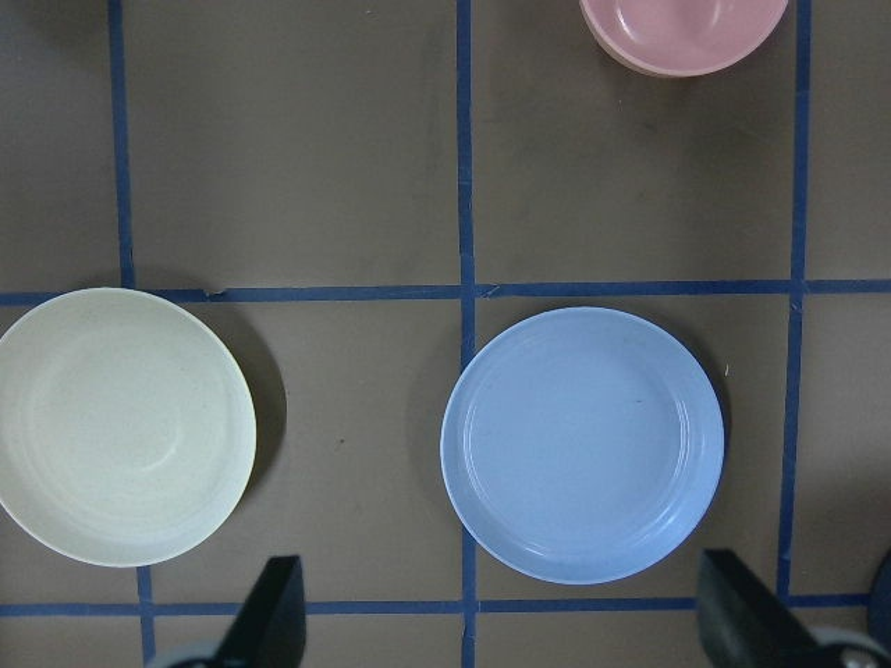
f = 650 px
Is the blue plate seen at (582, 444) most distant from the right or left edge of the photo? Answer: left
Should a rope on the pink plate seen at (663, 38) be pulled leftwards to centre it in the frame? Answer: yes
